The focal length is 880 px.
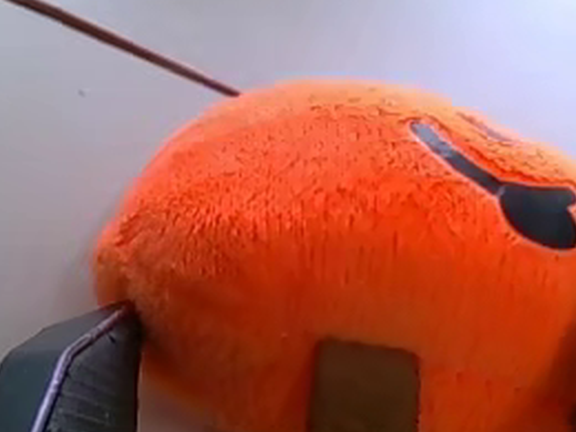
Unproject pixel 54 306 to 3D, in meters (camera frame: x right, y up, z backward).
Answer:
(-0.032, -0.012, -0.118)

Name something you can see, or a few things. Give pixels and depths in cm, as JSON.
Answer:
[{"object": "orange plush toy", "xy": [408, 273], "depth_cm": 9.6}]

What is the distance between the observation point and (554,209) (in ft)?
0.343

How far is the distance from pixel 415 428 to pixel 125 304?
0.036 meters

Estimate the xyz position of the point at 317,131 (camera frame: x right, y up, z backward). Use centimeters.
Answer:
(0.4, 1.0, -10.8)

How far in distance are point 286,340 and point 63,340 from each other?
0.95 inches

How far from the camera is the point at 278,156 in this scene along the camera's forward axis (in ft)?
0.344

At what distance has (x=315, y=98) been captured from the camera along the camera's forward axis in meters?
0.115

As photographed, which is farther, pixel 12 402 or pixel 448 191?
pixel 448 191

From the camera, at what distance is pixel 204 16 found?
176mm

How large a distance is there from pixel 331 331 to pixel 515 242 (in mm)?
23

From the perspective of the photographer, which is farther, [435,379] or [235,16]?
[235,16]

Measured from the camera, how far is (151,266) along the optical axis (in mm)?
100

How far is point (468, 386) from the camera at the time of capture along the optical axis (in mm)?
98

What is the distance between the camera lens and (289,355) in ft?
0.316

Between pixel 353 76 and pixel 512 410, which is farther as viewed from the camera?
pixel 353 76

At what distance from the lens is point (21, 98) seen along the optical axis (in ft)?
0.480

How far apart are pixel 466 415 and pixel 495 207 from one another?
0.94 inches
